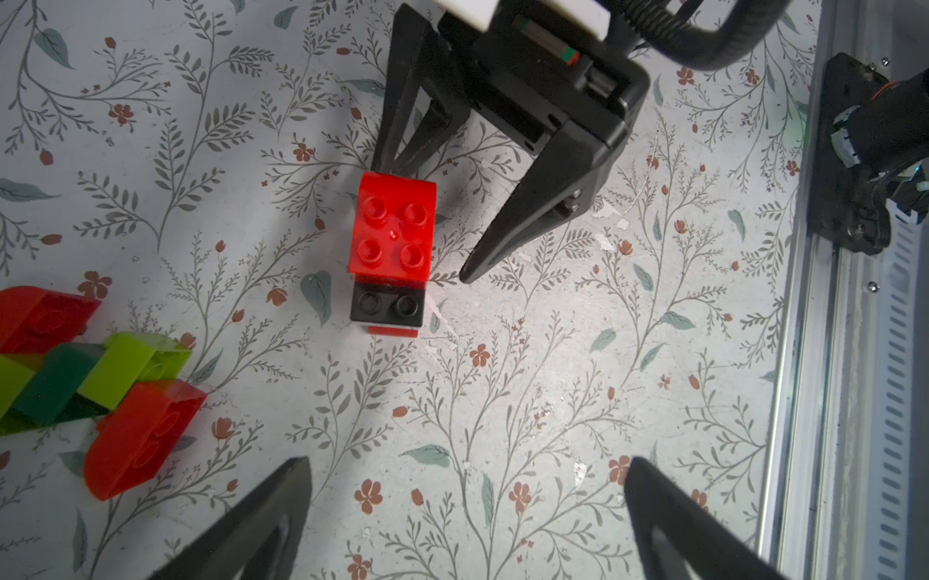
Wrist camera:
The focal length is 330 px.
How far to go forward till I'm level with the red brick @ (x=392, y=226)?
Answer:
6.8 centimeters forward.
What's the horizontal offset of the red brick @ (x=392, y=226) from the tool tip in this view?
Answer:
About 2.9 centimeters to the left, I think.
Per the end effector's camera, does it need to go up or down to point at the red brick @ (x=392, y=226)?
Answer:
Shift up.
